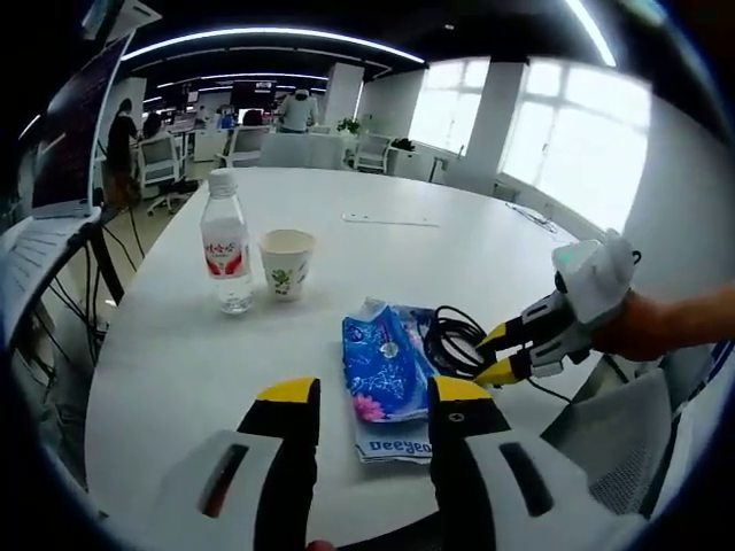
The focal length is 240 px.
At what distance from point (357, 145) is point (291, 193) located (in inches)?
111.00

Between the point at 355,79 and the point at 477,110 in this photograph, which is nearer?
the point at 477,110

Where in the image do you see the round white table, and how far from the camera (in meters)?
(379, 247), 0.500 meters

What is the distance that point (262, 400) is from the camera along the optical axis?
0.069m

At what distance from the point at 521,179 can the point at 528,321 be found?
2.909m

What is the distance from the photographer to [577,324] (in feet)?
0.534

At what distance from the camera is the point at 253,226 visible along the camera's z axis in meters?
0.465

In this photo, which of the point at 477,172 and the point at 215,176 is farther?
the point at 477,172

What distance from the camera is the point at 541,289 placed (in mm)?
515

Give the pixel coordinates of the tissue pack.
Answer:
(385, 362)

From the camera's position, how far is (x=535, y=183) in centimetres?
219.3

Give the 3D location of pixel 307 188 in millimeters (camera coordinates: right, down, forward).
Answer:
(-225, -282, 748)

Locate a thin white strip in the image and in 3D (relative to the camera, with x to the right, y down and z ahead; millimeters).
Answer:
(388,219), at (37, -147, 645)

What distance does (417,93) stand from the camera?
3795 mm

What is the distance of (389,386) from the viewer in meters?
0.219

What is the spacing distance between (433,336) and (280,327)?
190 mm

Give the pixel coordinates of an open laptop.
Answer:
[62, 150]

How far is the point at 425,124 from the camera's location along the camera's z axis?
148.83 inches

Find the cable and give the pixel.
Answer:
[450, 335]

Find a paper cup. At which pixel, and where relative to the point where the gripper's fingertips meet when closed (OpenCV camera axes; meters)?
[286,263], offset (-0.103, -0.063, 0.151)

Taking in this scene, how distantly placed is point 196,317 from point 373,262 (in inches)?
12.31

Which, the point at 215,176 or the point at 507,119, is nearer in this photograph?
the point at 215,176

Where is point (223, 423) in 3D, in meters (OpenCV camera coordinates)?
(-0.140, 0.137, 0.159)
